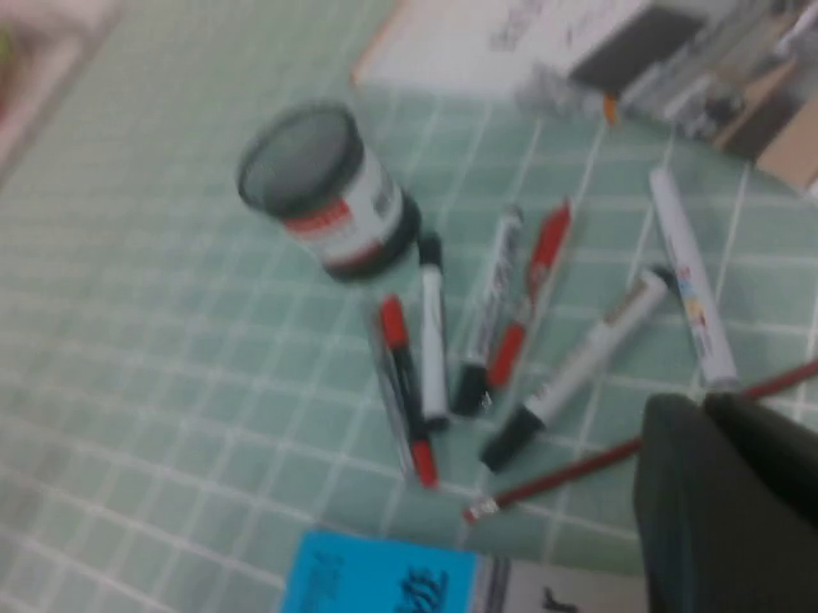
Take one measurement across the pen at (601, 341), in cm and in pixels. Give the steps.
Real size ≈ 14.8 cm
Edge pixels: (487, 466), (666, 270)
Size in the image = √((666 − 487)² + (466 − 270)²) = 265 px
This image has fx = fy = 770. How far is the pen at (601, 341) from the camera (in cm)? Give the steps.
Distance from the camera = focal length × real size / size in the image = 770 × 14.8 / 265 = 43.0 cm
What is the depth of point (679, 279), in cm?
42.5
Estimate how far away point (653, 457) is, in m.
0.117
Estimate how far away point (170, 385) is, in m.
0.607
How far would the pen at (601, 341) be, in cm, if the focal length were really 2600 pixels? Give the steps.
Distance from the camera = focal length × real size / size in the image = 2600 × 14.8 / 265 = 145.2 cm
